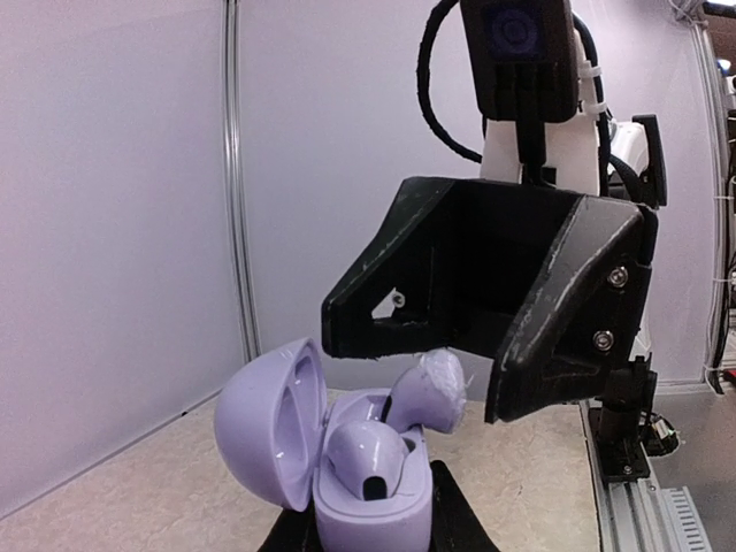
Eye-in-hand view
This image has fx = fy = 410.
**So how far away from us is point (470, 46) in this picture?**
11.7 cm

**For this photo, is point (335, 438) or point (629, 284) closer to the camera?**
point (335, 438)

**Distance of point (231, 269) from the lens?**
91.7 cm

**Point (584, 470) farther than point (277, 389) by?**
38.8 cm

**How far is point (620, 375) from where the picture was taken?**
44.8 cm

